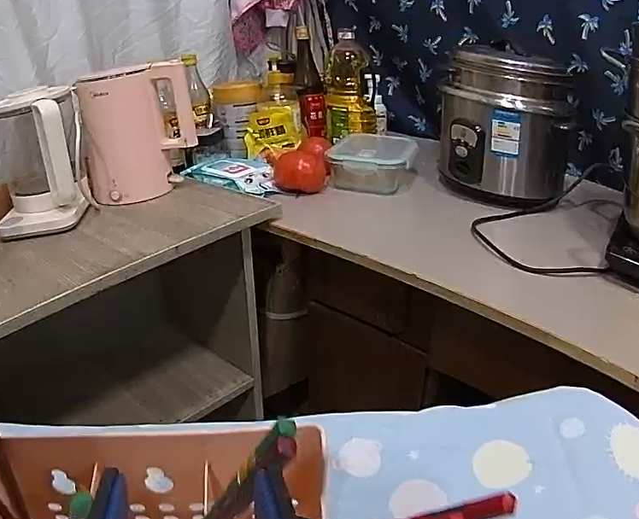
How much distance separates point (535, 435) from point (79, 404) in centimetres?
79.9

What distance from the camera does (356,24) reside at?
1298 mm

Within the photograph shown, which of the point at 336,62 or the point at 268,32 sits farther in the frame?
the point at 268,32

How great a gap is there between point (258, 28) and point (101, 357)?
85.6 cm

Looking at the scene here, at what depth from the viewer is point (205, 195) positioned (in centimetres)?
88.3

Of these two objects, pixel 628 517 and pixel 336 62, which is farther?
pixel 336 62

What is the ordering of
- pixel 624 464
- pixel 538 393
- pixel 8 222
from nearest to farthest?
1. pixel 624 464
2. pixel 538 393
3. pixel 8 222

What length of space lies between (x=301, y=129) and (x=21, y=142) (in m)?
0.553

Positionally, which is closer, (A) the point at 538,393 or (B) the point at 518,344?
(A) the point at 538,393

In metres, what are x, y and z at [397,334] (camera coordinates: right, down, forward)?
(0.135, 0.123, 0.897)

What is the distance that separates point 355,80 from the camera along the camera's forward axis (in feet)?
3.516

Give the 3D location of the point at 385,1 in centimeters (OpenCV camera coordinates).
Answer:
(19.4, -63.8, 120.1)

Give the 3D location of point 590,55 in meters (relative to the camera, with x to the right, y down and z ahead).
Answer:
(0.571, -0.429, 0.928)

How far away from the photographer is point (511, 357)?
0.688 m

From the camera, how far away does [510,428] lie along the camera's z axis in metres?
0.437

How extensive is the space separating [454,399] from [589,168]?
616 mm

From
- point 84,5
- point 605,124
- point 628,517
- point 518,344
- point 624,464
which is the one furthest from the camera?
point 605,124

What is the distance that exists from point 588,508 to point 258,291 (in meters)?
0.762

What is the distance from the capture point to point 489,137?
84.8cm

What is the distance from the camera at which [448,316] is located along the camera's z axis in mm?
767

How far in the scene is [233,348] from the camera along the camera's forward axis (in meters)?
0.996

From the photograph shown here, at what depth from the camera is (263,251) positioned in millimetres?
978

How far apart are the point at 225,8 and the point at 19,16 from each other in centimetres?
47.4
